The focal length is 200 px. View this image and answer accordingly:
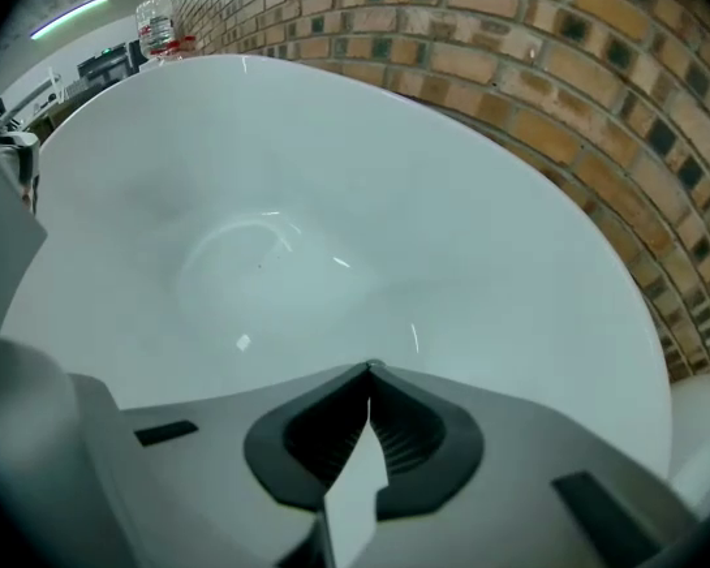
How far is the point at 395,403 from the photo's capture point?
0.265 feet

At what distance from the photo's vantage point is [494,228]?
0.269 meters

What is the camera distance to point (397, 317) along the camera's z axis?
48.3 cm

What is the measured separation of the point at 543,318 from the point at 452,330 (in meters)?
0.190

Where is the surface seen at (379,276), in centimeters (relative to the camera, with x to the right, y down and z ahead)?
(6.4, -1.8, 51.0)

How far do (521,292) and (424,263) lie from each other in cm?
20.0

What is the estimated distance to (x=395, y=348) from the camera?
0.462 metres

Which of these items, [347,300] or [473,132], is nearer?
[473,132]

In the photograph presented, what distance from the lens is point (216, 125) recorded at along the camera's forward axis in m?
0.452

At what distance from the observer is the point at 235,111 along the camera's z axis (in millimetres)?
434

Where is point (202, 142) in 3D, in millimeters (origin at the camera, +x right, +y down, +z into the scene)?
(-512, -452, 467)

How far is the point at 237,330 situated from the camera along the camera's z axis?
50.5 cm

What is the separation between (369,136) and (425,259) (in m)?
0.281

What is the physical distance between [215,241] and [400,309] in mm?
644

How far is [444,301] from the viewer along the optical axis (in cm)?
40.1

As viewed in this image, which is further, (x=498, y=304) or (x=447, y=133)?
(x=498, y=304)

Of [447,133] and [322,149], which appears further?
[322,149]

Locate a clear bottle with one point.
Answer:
(155,29)
